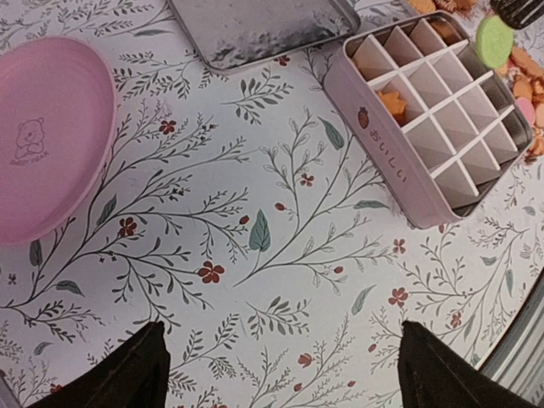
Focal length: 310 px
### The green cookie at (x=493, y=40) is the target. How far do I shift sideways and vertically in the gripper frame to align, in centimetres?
Go 16.3 cm to the right and 10.7 cm up.

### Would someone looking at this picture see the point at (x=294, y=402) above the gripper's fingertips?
No.

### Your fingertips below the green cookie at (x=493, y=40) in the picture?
Yes.

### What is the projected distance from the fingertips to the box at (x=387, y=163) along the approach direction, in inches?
It's 6.9 in.

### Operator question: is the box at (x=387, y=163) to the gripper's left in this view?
No

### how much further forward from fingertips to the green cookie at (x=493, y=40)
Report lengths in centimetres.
Estimated 15.7 cm.

